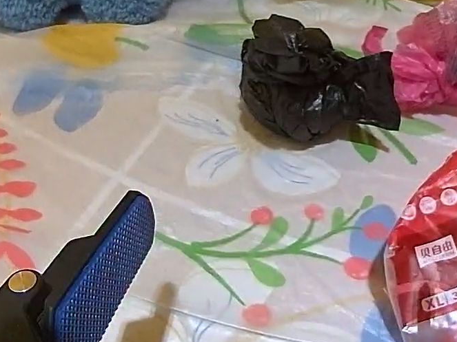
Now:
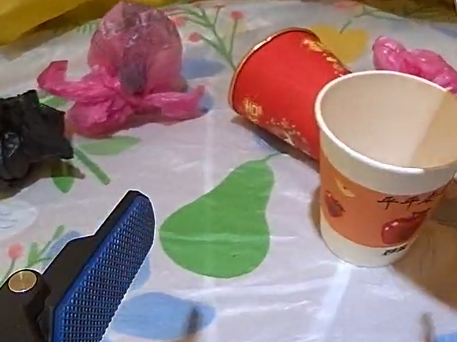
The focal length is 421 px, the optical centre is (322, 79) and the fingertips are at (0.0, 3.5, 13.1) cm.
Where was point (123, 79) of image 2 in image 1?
[449, 67]
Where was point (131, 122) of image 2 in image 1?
[432, 109]
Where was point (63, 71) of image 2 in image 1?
[379, 39]
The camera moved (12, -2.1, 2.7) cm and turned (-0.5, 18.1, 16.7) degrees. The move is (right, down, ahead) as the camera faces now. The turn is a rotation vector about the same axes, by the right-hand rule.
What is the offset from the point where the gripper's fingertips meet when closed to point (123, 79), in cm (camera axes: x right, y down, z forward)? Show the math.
Same point in image 1: (449, 67)
Lens distortion: too large to triangulate
Estimated depth ≈ 25.3 cm
Right of the camera ≈ -13.0 cm
Down from the camera ≈ 0.0 cm
Offset = (right, down, depth) - fingertips = (-13.0, 0.0, 25.3) - (0.0, 3.5, 13.1) = (-13.0, -3.5, 12.2) cm
Would the fingertips close on that exact spot? no
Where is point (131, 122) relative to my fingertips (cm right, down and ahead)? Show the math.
Same point in image 1: (432, 109)
Lens distortion: too large to triangulate
Estimated depth ≈ 27.7 cm
Right of the camera ≈ -13.6 cm
Down from the camera ≈ 3.1 cm
Offset = (right, down, depth) - fingertips = (-13.6, 3.1, 27.7) - (0.0, 3.5, 13.1) = (-13.6, -0.4, 14.6) cm
Would the fingertips close on that exact spot? no
